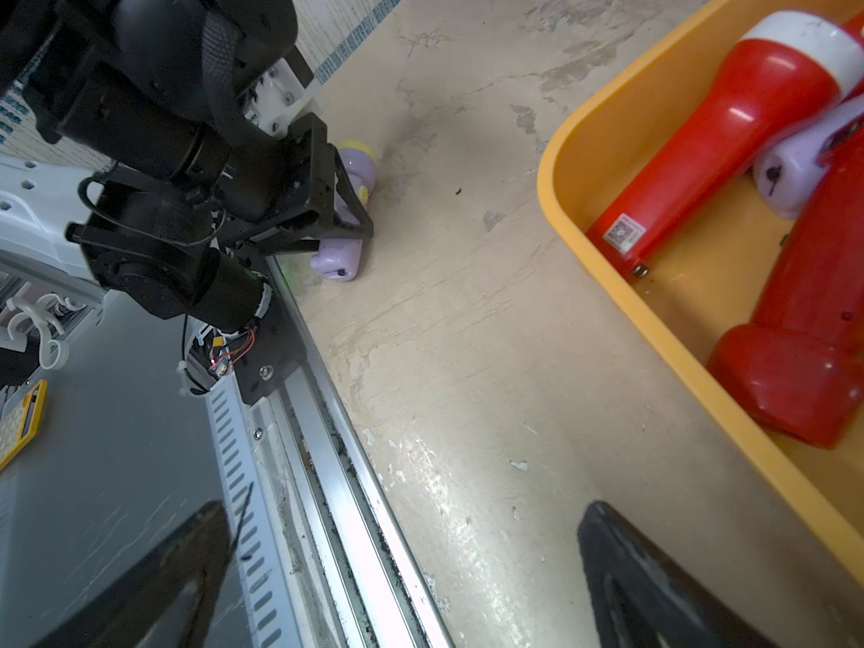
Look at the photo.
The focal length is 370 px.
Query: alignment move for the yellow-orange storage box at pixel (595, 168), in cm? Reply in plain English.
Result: That's 11.0 cm to the right and 6.7 cm up.
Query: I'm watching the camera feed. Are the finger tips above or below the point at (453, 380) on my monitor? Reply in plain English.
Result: The finger tips appear below the point at (453, 380) in the photo.
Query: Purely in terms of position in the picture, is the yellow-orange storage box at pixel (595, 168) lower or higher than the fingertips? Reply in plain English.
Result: The yellow-orange storage box at pixel (595, 168) is higher in the picture.
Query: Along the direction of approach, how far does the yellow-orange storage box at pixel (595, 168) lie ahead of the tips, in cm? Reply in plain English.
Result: Estimated 16.8 cm.
